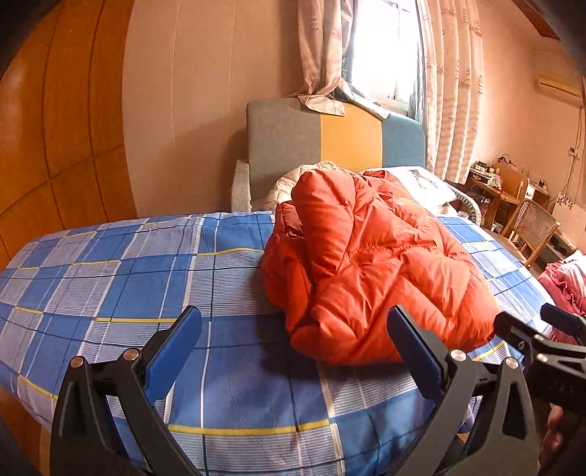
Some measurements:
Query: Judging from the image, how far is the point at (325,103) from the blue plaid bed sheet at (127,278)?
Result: 1.224 m
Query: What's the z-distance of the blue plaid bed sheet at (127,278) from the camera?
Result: 0.356 m
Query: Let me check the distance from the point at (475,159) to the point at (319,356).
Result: 2.345 m
